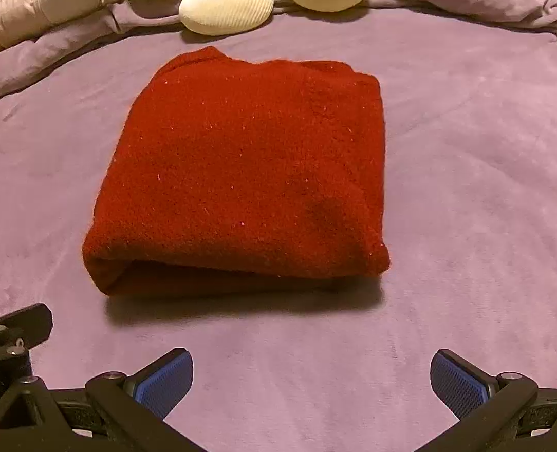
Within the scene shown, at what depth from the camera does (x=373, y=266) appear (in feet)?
0.792

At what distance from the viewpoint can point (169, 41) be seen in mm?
614

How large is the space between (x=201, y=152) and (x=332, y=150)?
9.5 centimetres

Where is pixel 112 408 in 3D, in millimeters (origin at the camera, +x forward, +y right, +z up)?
(71, -37, -38)

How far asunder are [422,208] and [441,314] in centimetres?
10.2

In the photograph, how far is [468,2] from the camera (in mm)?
544

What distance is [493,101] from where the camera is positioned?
1.344 ft

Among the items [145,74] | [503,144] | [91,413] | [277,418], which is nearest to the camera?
[91,413]

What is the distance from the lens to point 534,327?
0.768 feet

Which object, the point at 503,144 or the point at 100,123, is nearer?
the point at 503,144

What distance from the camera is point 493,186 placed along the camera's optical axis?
32.7 centimetres

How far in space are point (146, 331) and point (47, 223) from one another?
0.659 ft

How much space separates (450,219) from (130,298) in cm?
27.9

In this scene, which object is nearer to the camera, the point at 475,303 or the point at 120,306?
the point at 475,303

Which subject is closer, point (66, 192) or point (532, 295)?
point (532, 295)

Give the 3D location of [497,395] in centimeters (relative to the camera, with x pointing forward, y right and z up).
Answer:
(7.1, 5.0, -3.8)

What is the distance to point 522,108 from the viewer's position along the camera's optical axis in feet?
1.309

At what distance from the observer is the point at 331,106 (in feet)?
1.034

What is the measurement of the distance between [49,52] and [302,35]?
506mm

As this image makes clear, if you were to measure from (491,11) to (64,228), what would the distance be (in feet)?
2.437

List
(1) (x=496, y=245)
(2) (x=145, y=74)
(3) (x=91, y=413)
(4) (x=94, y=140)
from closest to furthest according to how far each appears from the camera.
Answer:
(3) (x=91, y=413), (1) (x=496, y=245), (4) (x=94, y=140), (2) (x=145, y=74)

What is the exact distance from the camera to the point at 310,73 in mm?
357

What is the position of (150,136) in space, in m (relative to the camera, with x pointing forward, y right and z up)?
(0.281, -0.100, 0.070)
